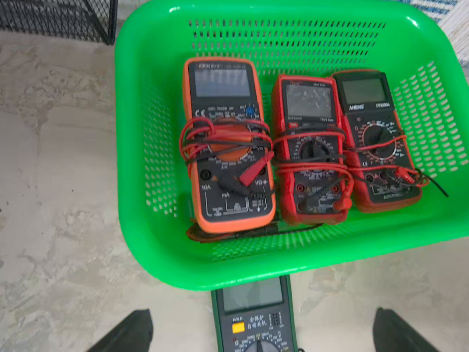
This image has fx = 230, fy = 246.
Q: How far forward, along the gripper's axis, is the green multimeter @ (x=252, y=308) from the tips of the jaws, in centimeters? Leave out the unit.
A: 10.0
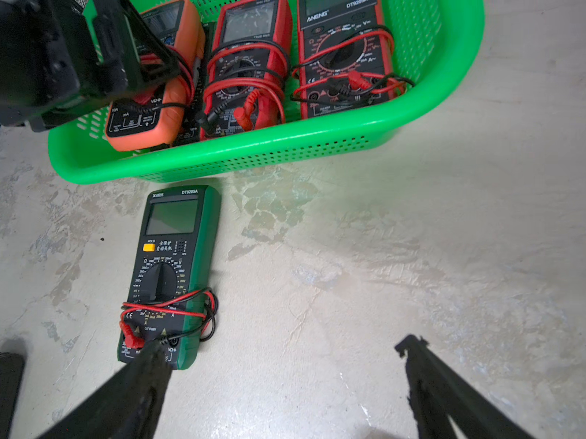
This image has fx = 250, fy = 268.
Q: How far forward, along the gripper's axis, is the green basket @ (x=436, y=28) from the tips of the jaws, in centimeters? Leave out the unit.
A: 14.7
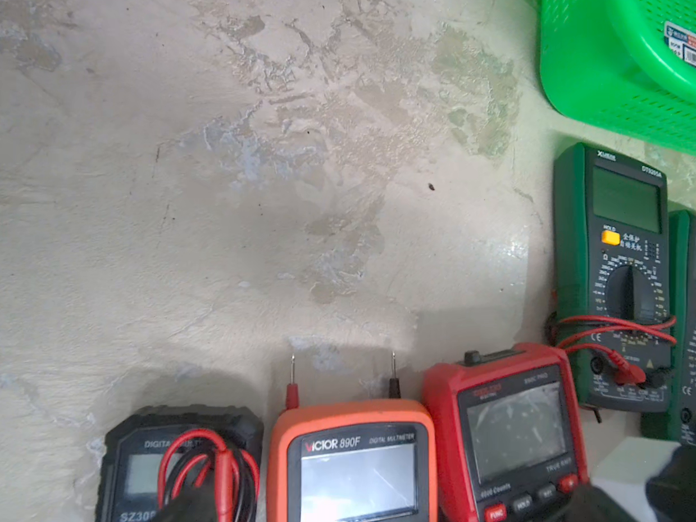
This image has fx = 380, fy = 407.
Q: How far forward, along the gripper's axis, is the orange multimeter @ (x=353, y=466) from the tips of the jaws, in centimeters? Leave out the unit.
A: 6.0
